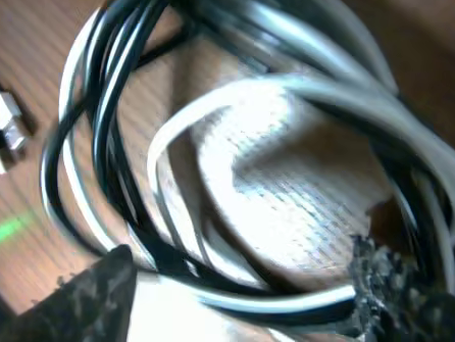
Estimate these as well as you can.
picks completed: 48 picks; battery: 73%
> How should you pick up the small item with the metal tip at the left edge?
Grip it gently by its body rather than by the metal tip, so the tip doesn't get bent.
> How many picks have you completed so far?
I have completed 48 picks.
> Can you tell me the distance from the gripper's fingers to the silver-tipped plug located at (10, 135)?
14.5 centimeters, roughly.
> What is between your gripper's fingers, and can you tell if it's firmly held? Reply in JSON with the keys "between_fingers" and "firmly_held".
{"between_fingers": "black and whitish cables", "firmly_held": "unclear"}
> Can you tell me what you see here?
A loose coil of black and whitish cables lies on a brown wood-like surface, with dark speckled gripper fingers at the bottom corners and a small metal-tipped plug at the left.
